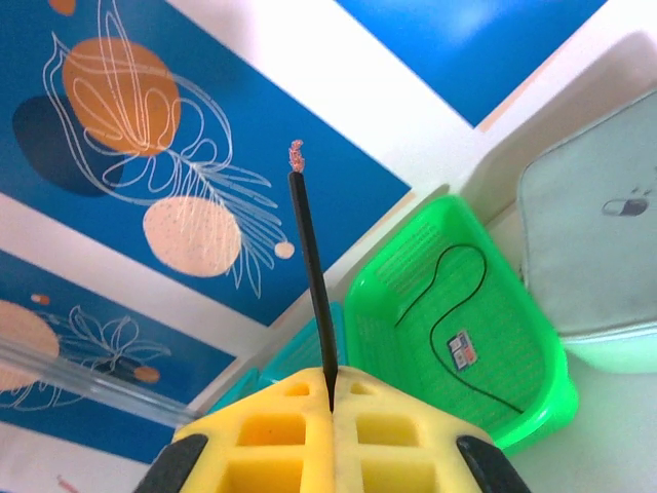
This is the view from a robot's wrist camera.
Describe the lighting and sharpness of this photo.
The scene is brightly lit, with some washed-out pale areas and a slightly soft focus.
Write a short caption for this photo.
A yellow gripper holds up a black wire with a frayed copper end near a green basket.
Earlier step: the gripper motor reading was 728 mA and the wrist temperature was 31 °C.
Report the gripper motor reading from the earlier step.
The gripper motor reading was 728 mA.
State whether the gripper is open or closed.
Closed, pinching a wire
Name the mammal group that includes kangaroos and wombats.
Kangaroos and wombats are marsupials.
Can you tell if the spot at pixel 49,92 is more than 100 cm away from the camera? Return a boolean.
false
